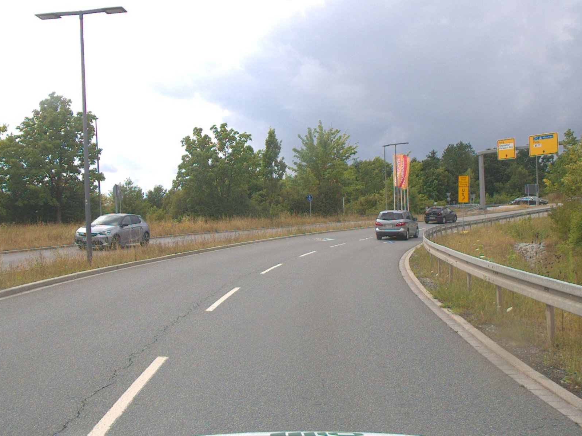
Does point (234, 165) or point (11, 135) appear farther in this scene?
point (234, 165)

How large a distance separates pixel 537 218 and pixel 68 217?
38.9m

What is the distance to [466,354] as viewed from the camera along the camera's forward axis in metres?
6.90

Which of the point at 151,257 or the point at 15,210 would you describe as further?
the point at 15,210

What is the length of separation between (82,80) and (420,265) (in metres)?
11.0

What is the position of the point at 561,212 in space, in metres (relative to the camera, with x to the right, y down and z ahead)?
(13.65, -0.29, 29.71)

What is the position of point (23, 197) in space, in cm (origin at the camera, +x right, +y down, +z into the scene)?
(-1947, -140, 4251)

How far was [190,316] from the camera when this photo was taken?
883cm

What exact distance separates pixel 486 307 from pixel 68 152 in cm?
4018

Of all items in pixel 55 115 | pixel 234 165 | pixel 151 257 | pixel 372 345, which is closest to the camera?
pixel 372 345

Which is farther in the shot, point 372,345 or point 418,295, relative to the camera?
point 418,295

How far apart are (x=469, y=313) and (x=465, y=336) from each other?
184cm

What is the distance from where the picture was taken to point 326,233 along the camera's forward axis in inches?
1481

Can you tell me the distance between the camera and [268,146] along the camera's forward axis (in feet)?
161

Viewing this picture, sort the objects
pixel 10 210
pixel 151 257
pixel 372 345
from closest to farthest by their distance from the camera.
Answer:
pixel 372 345 < pixel 151 257 < pixel 10 210

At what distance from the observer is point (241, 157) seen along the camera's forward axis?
2008 inches

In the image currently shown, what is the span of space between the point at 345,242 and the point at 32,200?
25553 mm

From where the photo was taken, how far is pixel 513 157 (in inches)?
2499

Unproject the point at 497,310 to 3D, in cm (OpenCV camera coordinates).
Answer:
(307, 131, 877)

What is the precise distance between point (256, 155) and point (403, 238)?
102 ft

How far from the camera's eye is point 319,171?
2555 inches

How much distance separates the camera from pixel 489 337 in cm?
754

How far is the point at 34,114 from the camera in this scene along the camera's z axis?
44100 mm
